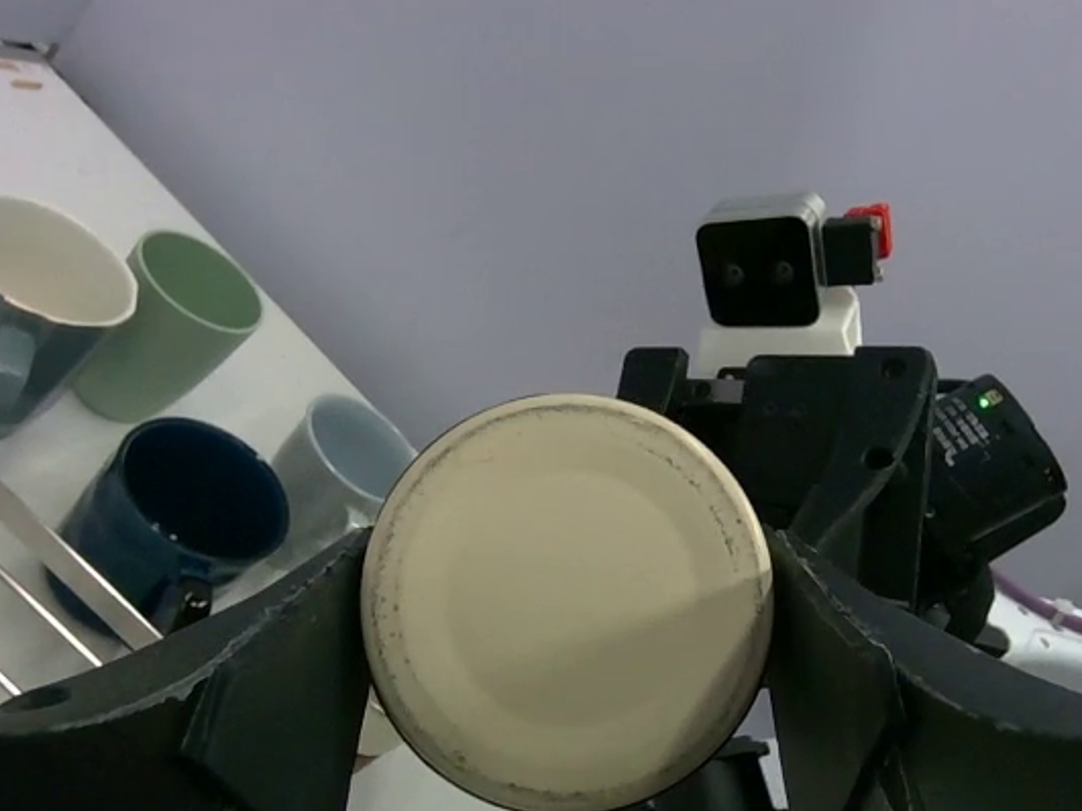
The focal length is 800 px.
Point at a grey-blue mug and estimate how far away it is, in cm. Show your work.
Location: (39, 290)
Opposite edges: (42, 204), (42, 410)
Size in the image = 410 - 204 = 206 px
Physical size ≈ 10.1 cm
Distance = focal length × physical size / size in the image = 800 × 10.1 / 206 = 39.2 cm
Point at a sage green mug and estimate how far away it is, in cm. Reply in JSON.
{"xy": [161, 345], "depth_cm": 44.4}
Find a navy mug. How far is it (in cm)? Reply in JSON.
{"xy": [184, 508], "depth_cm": 44.1}
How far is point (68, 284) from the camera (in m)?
0.40
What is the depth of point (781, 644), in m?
0.13
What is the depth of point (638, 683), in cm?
11.9
